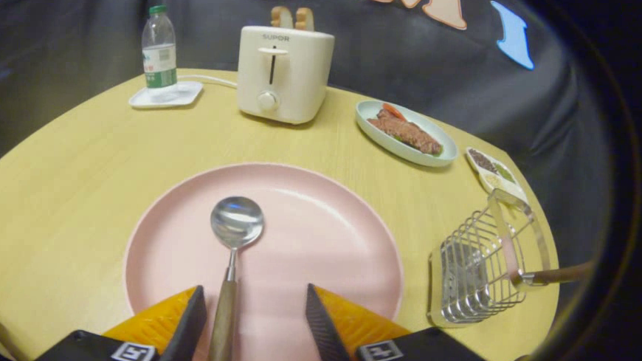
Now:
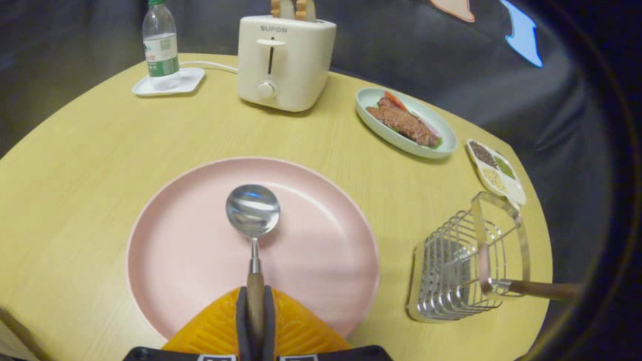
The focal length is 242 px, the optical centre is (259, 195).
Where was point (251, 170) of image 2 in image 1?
[255, 177]
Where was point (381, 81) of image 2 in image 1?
[378, 95]
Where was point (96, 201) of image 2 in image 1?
[88, 210]
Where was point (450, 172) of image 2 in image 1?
[453, 179]
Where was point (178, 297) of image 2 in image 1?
hidden
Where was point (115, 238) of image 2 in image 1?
[108, 251]
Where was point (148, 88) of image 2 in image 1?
[145, 100]
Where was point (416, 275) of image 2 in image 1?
[435, 282]
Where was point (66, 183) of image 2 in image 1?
[58, 191]
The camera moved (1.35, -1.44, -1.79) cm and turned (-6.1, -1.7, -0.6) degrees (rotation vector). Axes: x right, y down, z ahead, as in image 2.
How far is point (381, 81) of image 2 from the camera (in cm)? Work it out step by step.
Same point in image 1: (378, 95)
Lens distortion: too large to triangulate
Estimated depth ≈ 56.0 cm
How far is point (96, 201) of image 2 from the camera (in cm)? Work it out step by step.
Same point in image 1: (88, 210)
Lens distortion: too large to triangulate
Estimated depth ≈ 24.7 cm
